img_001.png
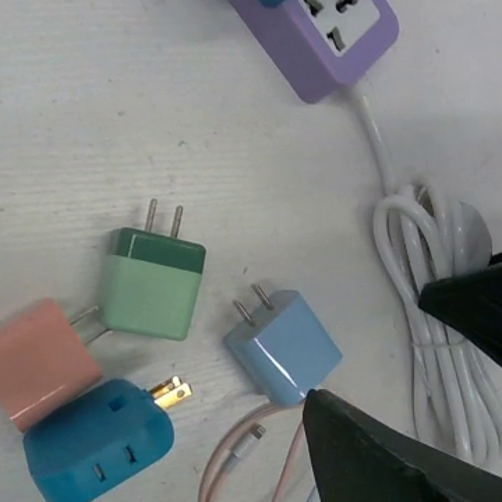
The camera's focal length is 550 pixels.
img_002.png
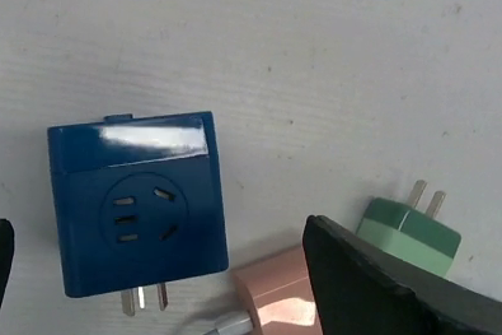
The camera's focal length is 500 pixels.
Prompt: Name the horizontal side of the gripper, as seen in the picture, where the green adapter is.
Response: right

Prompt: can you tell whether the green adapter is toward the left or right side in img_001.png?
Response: left

